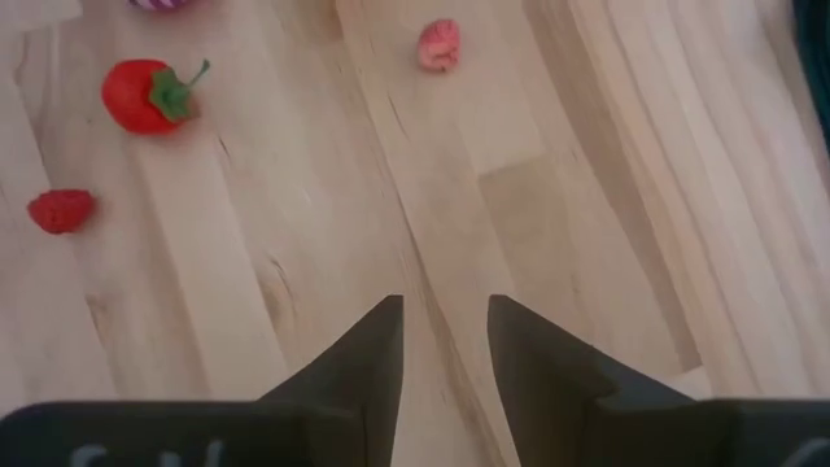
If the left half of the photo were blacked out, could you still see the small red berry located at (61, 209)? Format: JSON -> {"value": "no"}
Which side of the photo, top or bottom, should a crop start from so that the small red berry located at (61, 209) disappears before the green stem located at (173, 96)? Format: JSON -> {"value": "bottom"}
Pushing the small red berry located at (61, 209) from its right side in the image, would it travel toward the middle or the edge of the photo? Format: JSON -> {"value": "the edge"}
